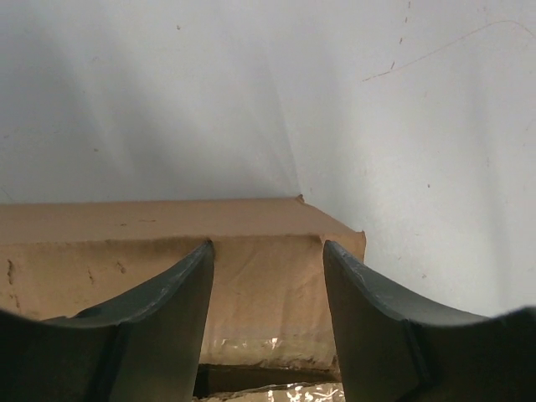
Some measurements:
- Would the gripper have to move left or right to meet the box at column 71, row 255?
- Left.
